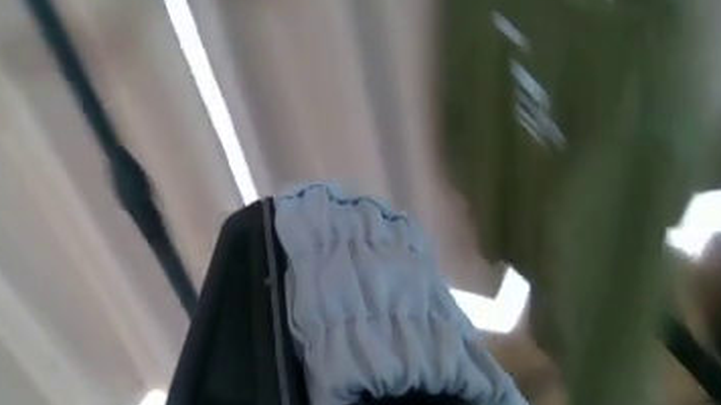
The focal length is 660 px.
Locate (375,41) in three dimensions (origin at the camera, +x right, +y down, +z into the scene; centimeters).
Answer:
(1.5, -21.5, 91.3)

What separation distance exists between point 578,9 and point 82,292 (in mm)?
804

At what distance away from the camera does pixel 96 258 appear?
3.202 ft

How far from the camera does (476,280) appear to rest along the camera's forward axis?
1.32m

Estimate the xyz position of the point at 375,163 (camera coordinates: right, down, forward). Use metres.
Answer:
(0.018, -0.061, 1.051)

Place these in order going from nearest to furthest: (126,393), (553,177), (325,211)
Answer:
1. (325,211)
2. (553,177)
3. (126,393)

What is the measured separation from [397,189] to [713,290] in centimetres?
64.2

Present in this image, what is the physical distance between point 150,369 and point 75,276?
0.29 meters

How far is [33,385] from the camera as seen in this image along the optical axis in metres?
1.11

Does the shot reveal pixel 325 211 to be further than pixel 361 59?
No

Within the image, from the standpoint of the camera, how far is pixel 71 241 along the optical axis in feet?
3.08

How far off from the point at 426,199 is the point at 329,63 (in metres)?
0.33

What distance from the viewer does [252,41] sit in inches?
33.24

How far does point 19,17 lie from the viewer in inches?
27.73

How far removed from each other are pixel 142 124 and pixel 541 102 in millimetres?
491

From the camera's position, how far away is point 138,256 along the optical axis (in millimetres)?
997

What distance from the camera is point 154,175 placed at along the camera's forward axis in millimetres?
913

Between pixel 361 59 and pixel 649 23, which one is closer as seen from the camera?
pixel 649 23

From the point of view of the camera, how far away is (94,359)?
1118 mm

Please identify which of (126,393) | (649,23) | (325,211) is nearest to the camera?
(325,211)

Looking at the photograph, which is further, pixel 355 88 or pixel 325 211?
pixel 355 88

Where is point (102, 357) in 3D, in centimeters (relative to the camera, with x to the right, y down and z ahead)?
(-47.0, 28.1, 112.0)

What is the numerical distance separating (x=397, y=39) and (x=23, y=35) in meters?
0.48
